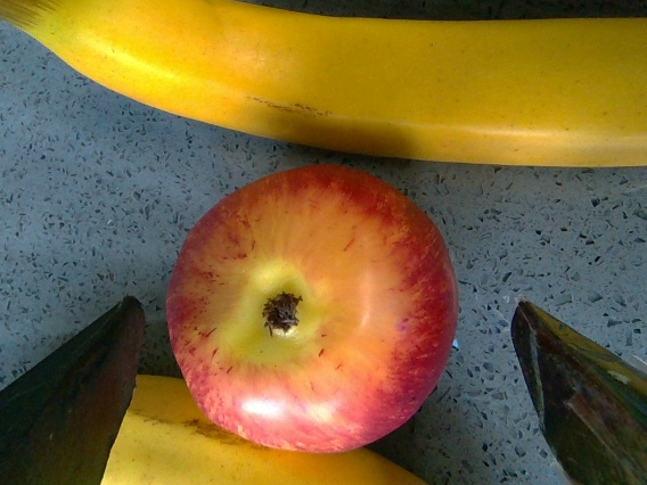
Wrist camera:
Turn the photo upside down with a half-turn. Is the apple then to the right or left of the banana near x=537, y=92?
right

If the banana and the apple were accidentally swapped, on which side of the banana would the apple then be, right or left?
right

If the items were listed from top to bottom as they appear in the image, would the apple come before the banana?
no

